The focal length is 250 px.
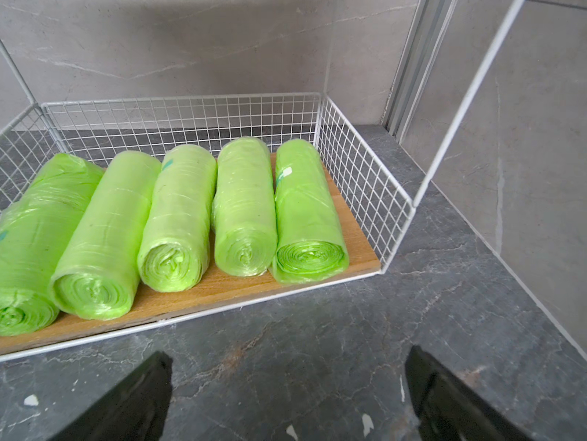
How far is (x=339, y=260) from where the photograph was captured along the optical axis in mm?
189

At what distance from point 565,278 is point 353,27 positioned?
1.276ft

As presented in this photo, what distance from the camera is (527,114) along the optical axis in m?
0.279

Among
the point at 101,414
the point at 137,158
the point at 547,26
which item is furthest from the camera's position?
the point at 547,26

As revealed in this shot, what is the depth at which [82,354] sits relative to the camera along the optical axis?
0.169 metres

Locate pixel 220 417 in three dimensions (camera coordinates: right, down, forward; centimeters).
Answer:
(-4.5, 11.3, 15.2)

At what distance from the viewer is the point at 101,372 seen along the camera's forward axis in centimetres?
16.3

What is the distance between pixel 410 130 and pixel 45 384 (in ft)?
1.769

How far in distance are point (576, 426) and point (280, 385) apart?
19.6 cm

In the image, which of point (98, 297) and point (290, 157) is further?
point (290, 157)

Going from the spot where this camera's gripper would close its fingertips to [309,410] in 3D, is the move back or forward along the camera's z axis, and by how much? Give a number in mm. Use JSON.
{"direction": "forward", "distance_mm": 62}

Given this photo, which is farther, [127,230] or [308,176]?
[308,176]

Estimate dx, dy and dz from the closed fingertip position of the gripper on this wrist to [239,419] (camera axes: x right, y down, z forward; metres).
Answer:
(-0.034, 0.064, 0.057)

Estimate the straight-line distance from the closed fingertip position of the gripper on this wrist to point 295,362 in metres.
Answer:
0.091

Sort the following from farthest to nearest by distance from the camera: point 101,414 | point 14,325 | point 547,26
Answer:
point 547,26
point 14,325
point 101,414

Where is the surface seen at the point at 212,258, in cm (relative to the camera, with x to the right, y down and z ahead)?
(-6.9, 3.0, 21.2)

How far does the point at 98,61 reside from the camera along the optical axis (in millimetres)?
331

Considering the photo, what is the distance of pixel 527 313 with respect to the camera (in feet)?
0.695

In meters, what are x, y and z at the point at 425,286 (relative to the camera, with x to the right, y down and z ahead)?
(0.120, 0.056, 0.223)

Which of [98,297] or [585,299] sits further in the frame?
[585,299]

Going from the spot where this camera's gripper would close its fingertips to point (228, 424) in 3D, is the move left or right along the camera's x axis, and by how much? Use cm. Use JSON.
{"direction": "left", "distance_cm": 4.1}

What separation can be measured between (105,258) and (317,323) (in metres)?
0.152

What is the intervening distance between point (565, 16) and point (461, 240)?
0.737 ft

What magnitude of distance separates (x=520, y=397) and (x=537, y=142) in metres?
0.248

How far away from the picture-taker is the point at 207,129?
0.375 m

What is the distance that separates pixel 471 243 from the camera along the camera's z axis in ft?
0.862

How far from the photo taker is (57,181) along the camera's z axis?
0.198 m
